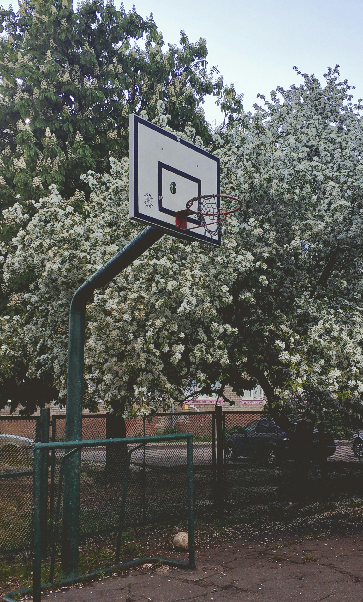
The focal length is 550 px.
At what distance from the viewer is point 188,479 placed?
7.08 m

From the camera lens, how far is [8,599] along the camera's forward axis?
5.62 metres

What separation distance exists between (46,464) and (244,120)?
8604mm

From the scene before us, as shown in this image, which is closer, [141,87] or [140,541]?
[140,541]

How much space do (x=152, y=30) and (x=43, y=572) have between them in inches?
628

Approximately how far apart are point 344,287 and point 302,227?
1.51 meters

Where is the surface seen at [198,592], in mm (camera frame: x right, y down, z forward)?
(183, 3168, 5917)

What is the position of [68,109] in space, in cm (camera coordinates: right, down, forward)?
(-308, -522, 1527)

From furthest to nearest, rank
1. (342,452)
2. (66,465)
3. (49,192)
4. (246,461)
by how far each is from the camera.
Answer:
(342,452)
(49,192)
(246,461)
(66,465)

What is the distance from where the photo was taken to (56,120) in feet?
48.7

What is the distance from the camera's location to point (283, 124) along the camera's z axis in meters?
12.0

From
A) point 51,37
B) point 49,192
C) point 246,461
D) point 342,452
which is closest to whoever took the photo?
point 246,461

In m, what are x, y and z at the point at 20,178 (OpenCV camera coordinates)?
(-3.70, -2.81, 12.85)

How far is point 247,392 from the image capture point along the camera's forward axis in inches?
1368

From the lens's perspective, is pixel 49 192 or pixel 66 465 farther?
pixel 49 192

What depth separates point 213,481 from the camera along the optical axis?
9.76 m

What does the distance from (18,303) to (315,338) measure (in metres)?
6.35

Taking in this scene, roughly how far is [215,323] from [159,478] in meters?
2.63

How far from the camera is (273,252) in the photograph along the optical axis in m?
9.75

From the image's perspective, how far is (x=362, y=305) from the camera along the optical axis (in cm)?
990

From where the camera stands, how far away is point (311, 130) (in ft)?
36.9

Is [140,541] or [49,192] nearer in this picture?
[140,541]

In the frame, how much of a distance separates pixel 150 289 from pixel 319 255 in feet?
12.1
